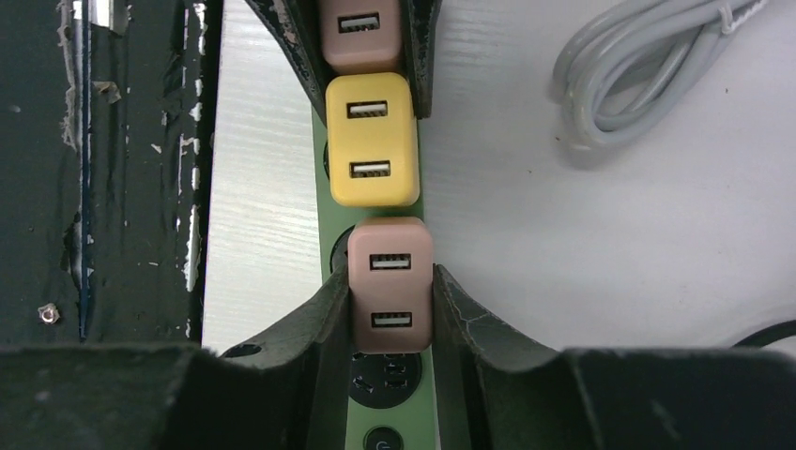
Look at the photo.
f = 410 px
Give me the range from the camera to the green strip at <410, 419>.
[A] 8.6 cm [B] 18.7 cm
B
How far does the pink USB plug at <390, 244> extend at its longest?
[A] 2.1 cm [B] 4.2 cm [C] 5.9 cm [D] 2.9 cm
B
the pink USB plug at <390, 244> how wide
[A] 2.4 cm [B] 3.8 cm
A
